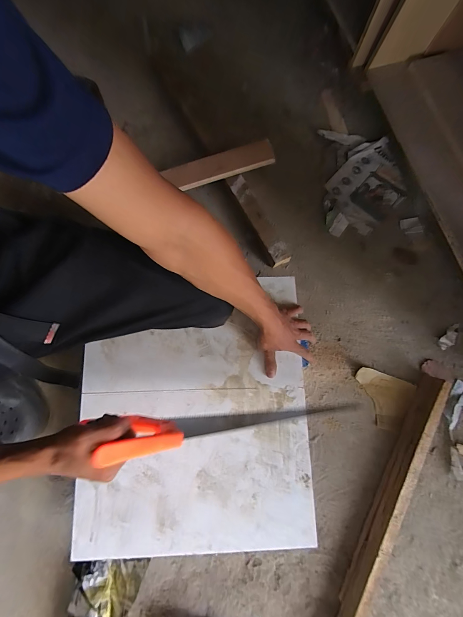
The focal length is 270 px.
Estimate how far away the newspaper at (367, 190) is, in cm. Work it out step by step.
Opposite edges: (362, 137), (362, 235)
Physical size: about 25.7 cm
Apparent size = 235 - 137 = 98 px
Depth = focal length * physical size / apparent size = 270 * 25.7 / 98 = 70.8 cm
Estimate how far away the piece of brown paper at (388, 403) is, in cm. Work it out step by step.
Opposite edges: (354, 377), (411, 399)
Physical size: about 13.8 cm
Apparent size = sqrt((411 - 354)^2 + (399 - 377)^2) = 61 px
Depth = focal length * physical size / apparent size = 270 * 13.8 / 61 = 61.1 cm
